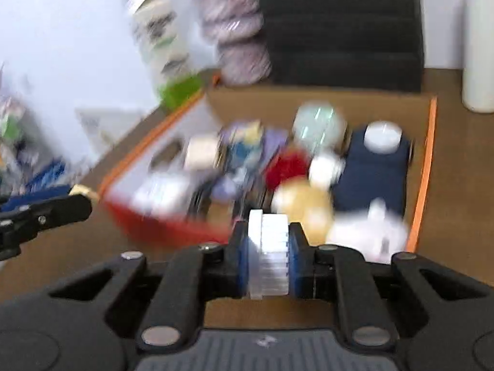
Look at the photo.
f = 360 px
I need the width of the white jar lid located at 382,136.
40 millimeters
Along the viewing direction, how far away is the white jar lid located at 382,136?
379 millimeters
